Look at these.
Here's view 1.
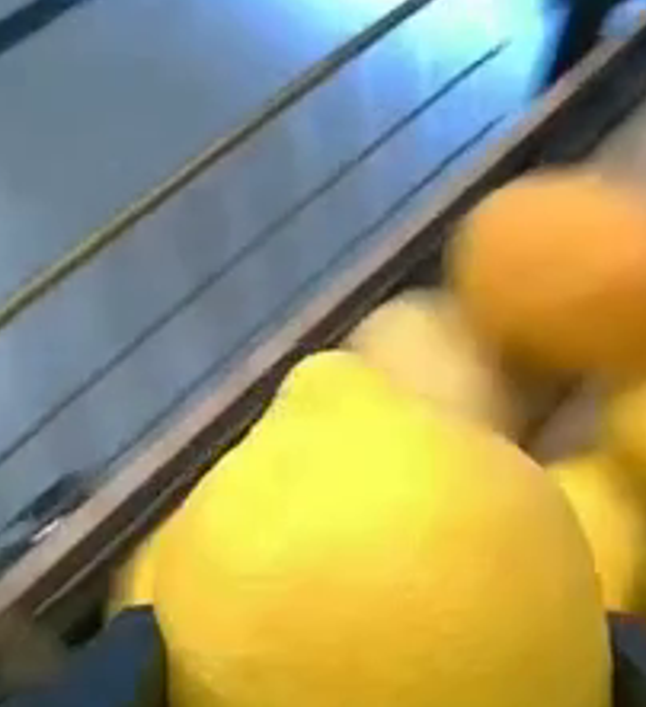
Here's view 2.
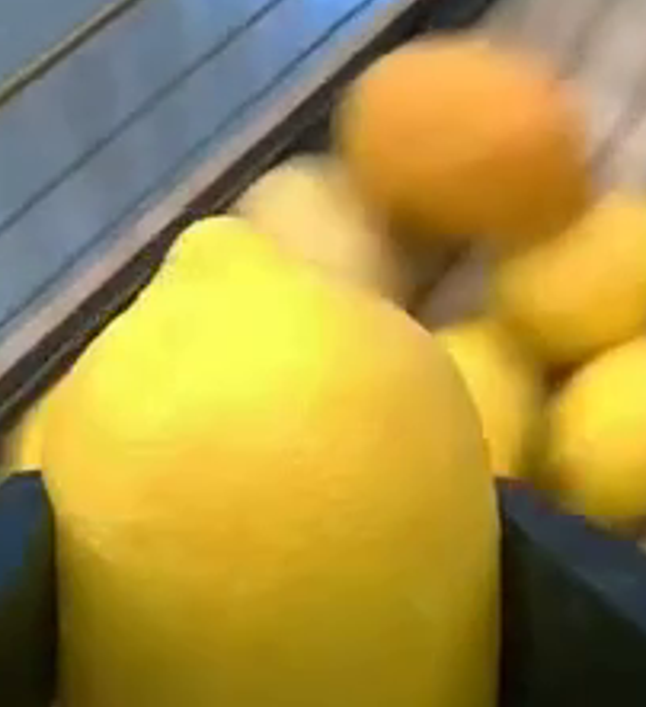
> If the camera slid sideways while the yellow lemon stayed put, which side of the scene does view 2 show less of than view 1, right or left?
left
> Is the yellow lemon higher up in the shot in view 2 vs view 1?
yes
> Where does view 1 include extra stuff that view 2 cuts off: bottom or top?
top
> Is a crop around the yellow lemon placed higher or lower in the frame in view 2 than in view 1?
higher
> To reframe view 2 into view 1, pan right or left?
left
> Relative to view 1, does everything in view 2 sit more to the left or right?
left
